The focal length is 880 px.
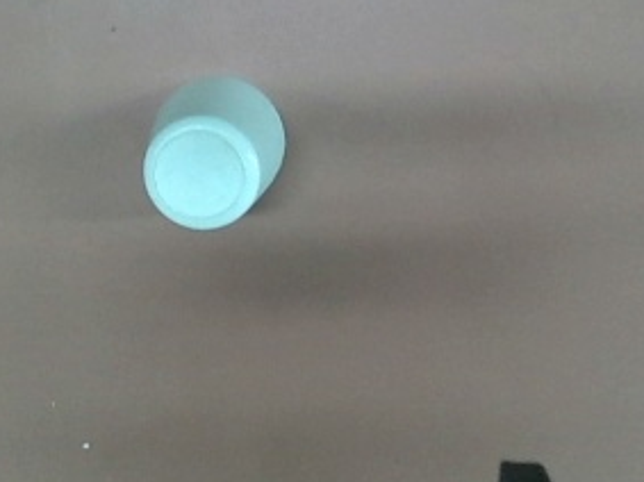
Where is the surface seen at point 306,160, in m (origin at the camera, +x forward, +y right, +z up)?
(0.505, -0.009, 0.047)

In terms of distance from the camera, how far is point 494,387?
0.550 metres

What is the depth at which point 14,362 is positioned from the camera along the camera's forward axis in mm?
540

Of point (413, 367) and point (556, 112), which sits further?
point (413, 367)

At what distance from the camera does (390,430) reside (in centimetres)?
55.8

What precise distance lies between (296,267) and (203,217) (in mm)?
107

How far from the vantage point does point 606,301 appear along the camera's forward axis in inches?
21.01

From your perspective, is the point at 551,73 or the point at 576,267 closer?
the point at 551,73

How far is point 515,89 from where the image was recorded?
1.620 feet

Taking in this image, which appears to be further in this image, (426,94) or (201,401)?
(201,401)

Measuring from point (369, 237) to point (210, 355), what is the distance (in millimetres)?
121

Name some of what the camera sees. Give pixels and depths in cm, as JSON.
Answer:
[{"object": "mint cup", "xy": [212, 158], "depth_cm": 41.7}]

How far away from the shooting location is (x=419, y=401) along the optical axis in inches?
21.73

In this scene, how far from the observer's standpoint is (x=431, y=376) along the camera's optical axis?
547mm

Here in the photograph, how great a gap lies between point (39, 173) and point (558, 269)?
30.9 cm

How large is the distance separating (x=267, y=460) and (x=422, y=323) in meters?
0.131

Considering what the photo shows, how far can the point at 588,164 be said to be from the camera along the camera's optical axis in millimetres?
508

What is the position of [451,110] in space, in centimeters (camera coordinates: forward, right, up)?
(49.7, 7.3, 7.5)
